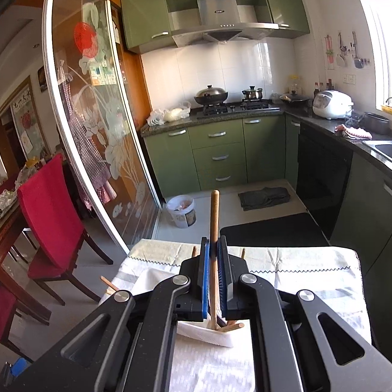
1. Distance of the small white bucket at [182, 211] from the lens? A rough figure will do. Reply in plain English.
It's roughly 1.5 metres from the lens.
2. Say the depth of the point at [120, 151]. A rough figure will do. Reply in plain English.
It's roughly 1.2 metres from the lens.
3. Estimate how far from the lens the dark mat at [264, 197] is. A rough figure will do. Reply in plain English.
About 1.7 metres from the camera.
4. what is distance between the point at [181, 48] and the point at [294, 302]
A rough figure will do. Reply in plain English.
Around 2.2 metres, point to point.
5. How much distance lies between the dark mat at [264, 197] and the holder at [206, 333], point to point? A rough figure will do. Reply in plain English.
The distance is about 1.6 metres.
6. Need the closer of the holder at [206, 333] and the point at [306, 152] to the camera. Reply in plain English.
The holder at [206, 333] is nearer the lens.
